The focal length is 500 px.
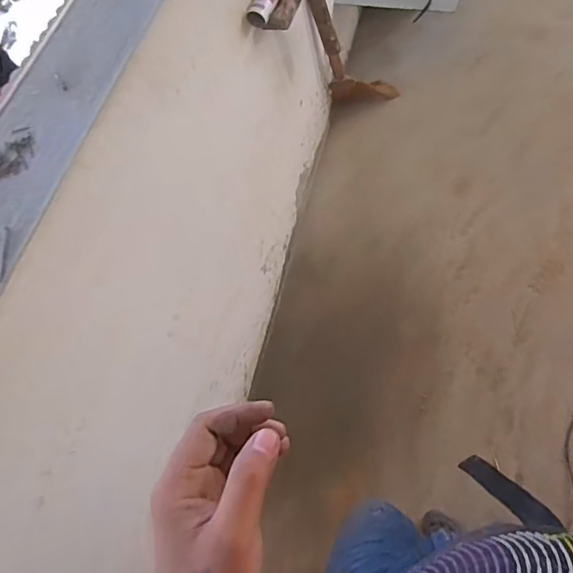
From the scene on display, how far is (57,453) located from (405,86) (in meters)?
1.608

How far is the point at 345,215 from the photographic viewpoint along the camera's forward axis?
1685mm

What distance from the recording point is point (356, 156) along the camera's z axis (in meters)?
1.798

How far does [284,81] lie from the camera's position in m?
1.365

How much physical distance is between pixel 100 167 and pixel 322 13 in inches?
30.75

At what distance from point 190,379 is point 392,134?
3.782ft

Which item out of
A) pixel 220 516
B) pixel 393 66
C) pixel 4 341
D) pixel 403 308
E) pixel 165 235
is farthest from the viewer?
pixel 393 66

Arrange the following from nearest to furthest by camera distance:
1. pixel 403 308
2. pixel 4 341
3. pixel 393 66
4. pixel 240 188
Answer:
pixel 4 341, pixel 240 188, pixel 403 308, pixel 393 66

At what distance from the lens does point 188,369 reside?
3.891 feet

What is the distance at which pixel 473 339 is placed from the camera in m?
1.459

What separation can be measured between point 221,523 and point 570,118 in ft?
5.860

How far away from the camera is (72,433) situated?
0.888m

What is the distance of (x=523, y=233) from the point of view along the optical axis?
1.515 meters

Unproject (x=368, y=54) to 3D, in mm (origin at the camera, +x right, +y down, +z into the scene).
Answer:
(319, -907, 1821)

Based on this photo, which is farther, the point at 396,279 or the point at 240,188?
the point at 396,279

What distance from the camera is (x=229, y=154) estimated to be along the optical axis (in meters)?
1.146

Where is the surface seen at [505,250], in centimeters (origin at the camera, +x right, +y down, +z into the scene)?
(69.4, -11.3, 150.6)

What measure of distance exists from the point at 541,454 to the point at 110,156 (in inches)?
50.36

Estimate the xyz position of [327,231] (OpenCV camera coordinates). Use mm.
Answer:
(142, -190, 1650)

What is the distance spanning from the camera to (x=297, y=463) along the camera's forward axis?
4.801ft

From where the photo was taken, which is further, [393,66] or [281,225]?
[393,66]

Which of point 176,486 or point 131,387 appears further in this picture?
point 131,387

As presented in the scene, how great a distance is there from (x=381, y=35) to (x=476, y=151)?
578 millimetres
